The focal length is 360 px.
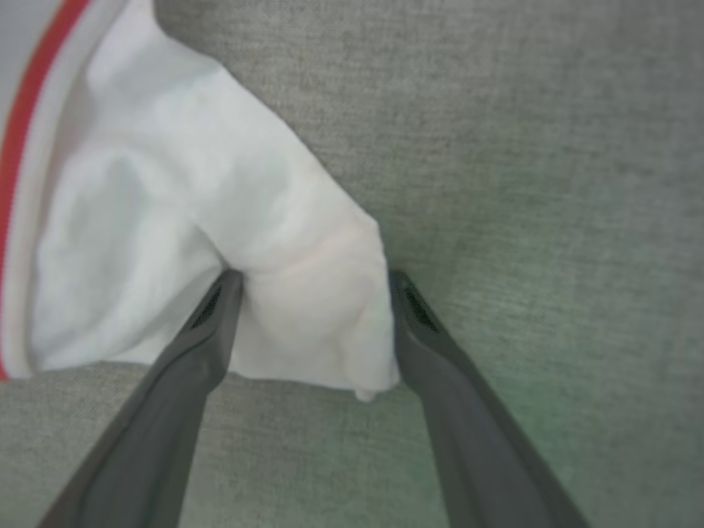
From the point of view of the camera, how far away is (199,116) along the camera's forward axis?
76mm

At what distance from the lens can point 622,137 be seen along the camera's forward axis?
0.083 m

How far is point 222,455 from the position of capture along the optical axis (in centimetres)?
9.9

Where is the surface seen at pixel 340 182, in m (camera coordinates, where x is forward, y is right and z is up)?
(0.082, -0.003, 0.019)

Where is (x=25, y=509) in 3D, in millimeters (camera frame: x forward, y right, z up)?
(108, -114, -87)

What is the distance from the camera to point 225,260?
90mm

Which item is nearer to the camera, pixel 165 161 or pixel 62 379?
pixel 165 161

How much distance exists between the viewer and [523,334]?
88mm

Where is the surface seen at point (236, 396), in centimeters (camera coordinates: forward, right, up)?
(9.5, -3.2, -3.6)

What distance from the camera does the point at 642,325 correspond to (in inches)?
3.46

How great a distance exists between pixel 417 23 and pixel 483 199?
41mm

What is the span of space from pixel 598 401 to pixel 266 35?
115 millimetres

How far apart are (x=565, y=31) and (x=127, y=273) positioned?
11.3 centimetres

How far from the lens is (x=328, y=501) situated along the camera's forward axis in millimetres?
100

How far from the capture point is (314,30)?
7.7cm

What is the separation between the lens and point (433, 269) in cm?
8.6

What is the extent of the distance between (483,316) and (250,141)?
0.067 metres

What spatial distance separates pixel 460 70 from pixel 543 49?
18 mm

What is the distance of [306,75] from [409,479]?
0.105 m
